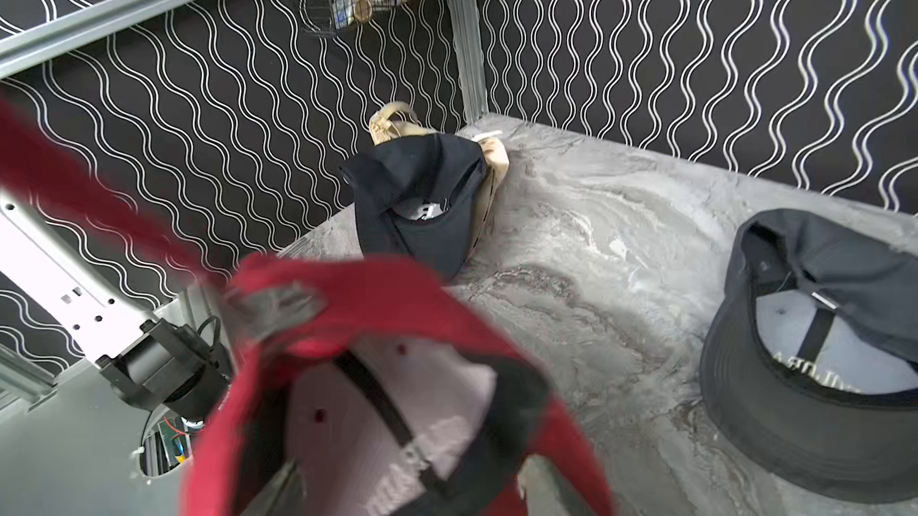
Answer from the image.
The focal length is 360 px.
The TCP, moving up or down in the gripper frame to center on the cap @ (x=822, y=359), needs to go 12.4 cm down.
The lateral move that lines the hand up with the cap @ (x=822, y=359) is 37.2 cm to the right.
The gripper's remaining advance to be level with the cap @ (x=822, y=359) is 20.4 cm.
